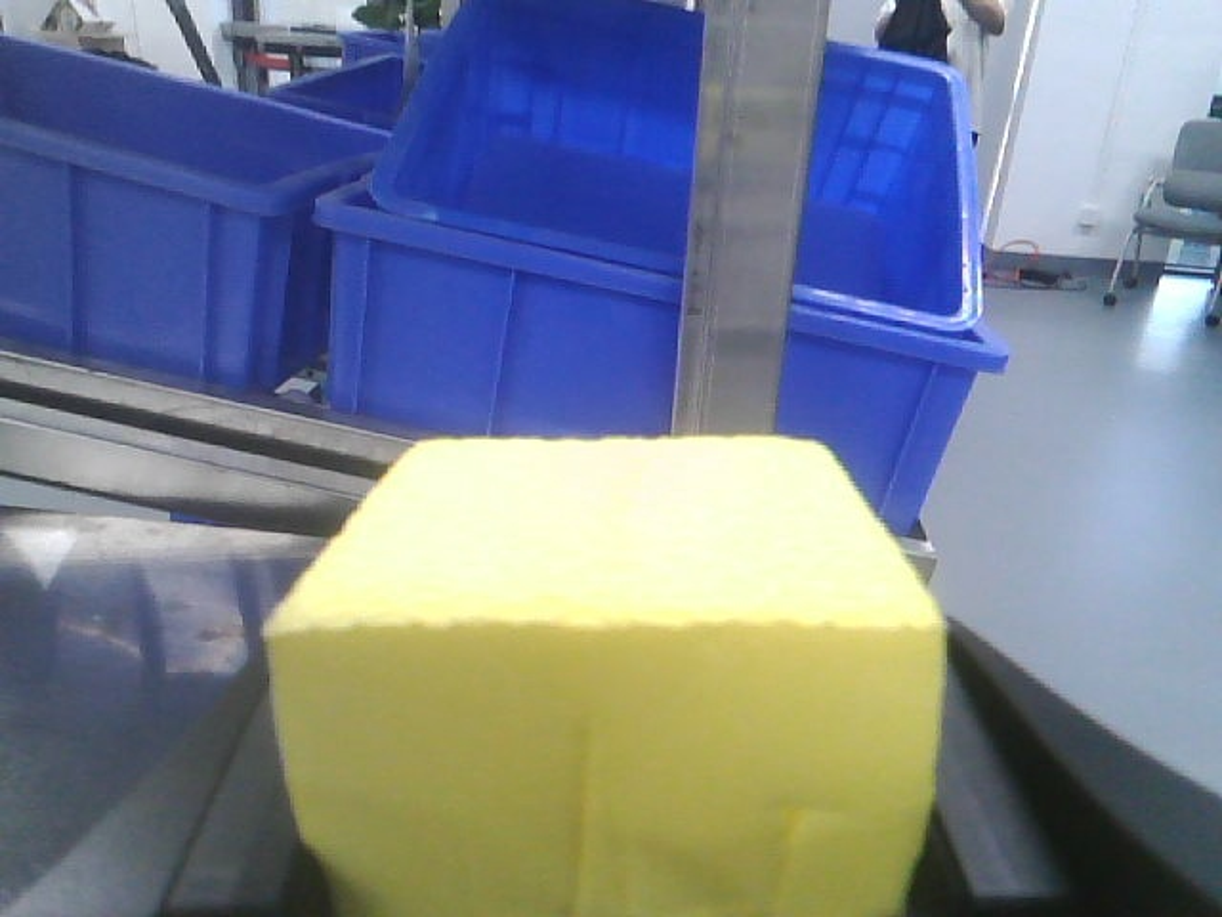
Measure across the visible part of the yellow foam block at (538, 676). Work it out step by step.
True size ≈ 5.3 cm
Endpoints: (270, 676), (944, 676)
Apparent size = 944 − 270 = 674 px
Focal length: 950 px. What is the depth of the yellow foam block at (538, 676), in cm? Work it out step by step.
Depth = focal length × true size / apparent size = 950 × 5.3 / 674 = 7.5 cm
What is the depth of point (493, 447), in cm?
10.6
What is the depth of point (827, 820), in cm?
7.9
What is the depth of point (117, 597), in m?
0.551
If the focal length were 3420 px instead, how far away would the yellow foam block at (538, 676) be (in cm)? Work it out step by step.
Depth = focal length × true size / apparent size = 3420 × 5.3 / 674 = 26.9 cm
